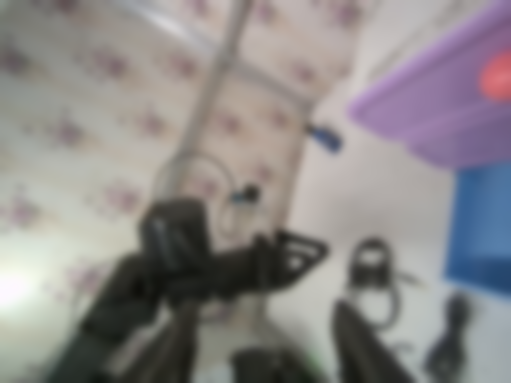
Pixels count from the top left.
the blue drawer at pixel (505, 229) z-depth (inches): 9.3
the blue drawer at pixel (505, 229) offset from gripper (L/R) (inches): right: 10.3
